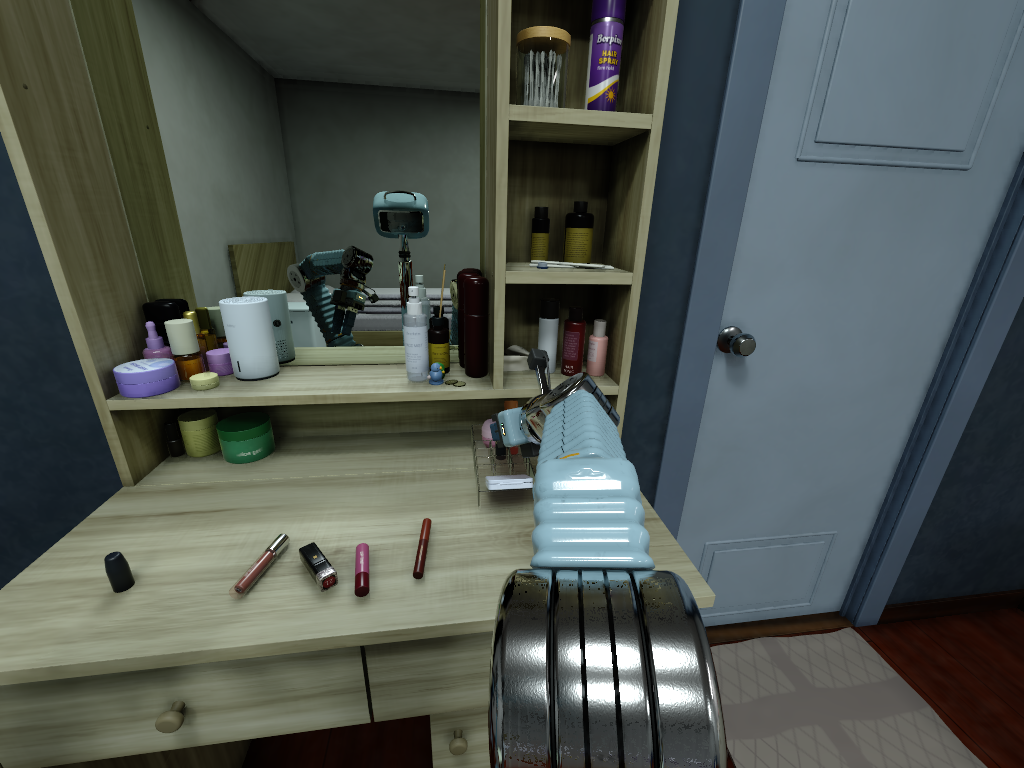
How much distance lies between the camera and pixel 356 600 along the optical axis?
18.81 inches

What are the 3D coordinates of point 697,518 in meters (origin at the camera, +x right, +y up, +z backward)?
(0.494, -0.358, -1.145)

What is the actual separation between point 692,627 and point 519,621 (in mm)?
72

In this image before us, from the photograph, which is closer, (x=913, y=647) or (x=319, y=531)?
(x=319, y=531)

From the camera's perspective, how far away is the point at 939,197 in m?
0.919

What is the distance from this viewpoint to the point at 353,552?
546mm

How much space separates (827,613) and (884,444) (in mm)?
614

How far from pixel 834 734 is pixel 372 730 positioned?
111.7 centimetres

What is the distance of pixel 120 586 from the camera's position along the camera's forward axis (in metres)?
0.477

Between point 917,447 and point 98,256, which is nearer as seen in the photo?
point 98,256

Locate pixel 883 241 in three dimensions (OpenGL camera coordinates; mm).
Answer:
(810, 311, -937)

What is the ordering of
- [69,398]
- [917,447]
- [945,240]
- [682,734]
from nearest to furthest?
[682,734] < [69,398] < [945,240] < [917,447]

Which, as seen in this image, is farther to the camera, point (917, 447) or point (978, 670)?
point (978, 670)

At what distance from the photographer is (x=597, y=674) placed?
170 millimetres

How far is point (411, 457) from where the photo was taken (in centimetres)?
76.6

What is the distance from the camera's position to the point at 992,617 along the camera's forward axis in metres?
1.382

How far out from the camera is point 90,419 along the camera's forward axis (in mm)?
875

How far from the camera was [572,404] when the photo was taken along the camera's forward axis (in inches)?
16.89

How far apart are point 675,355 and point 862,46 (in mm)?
643

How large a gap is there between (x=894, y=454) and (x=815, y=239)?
0.684 meters

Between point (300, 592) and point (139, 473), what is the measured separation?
1.330 ft

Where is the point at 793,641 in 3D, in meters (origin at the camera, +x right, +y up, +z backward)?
(0.832, -0.761, -1.270)

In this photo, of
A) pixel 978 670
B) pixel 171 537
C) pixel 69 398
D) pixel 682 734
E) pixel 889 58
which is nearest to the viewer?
pixel 682 734
